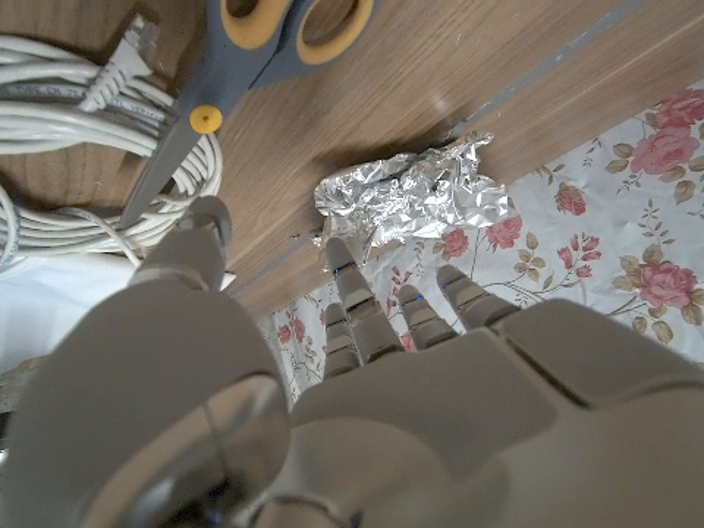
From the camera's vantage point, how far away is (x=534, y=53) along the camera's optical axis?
0.27 m

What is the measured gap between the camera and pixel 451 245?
632 millimetres

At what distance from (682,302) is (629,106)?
9.32 inches

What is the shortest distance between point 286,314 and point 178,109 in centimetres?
83.7

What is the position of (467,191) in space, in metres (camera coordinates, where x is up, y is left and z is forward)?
(0.069, -0.120, 0.347)

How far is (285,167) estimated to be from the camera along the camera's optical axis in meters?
0.30

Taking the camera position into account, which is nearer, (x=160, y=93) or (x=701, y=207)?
(x=160, y=93)

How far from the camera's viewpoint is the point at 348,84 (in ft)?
0.75

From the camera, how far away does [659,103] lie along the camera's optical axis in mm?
438

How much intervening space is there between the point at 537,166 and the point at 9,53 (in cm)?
57.9

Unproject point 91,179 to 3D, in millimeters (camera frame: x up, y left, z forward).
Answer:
(56, 190, 232)

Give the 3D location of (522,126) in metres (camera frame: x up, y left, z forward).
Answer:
(0.141, -0.191, 0.377)

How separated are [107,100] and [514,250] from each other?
0.56 m

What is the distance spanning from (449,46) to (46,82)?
230mm

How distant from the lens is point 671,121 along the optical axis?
0.43 metres

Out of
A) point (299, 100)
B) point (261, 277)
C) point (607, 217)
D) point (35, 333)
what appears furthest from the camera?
point (261, 277)

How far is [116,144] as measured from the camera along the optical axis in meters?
0.17

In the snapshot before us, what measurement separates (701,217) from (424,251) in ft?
1.24

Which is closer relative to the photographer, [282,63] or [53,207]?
[282,63]

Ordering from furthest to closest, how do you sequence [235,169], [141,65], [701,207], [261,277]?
[261,277], [701,207], [235,169], [141,65]

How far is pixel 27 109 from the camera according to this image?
0.14 m

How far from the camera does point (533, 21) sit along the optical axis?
9.23 inches
